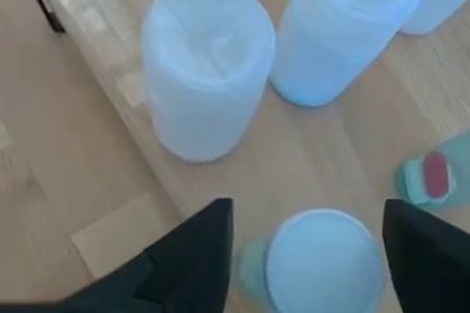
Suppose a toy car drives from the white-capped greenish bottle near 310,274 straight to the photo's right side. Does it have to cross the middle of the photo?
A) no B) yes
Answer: A) no
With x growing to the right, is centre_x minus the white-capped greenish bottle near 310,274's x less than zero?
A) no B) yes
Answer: B) yes
